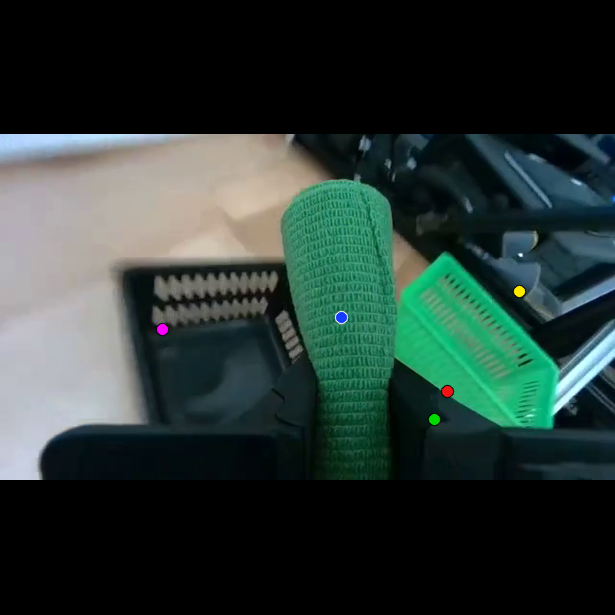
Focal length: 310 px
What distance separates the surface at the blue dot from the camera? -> around 85 millimetres
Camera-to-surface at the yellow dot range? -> around 417 millimetres
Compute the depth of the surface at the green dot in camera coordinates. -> around 61 millimetres
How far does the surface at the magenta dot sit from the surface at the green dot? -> around 172 millimetres
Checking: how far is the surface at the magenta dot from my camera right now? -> around 189 millimetres
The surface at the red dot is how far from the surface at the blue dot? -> around 205 millimetres
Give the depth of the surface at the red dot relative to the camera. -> around 250 millimetres
